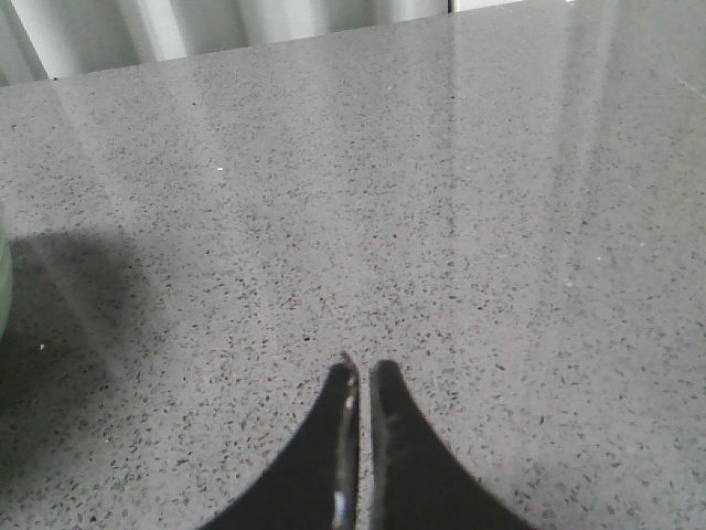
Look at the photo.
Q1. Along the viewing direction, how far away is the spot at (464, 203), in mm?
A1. 328 millimeters

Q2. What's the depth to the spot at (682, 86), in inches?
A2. 16.0 inches

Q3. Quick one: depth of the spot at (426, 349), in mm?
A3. 246 millimeters

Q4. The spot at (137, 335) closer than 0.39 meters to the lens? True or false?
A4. True

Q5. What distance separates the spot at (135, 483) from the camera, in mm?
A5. 213 millimeters

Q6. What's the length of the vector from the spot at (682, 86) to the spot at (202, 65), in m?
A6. 0.436 meters

